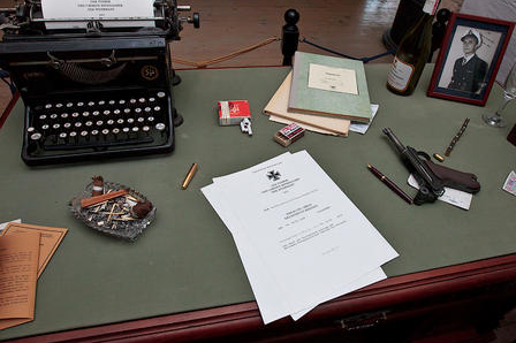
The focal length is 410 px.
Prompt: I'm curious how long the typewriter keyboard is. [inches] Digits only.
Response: 10.7

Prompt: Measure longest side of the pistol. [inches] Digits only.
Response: 7.9

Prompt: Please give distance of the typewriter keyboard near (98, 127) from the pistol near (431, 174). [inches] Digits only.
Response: 24.2

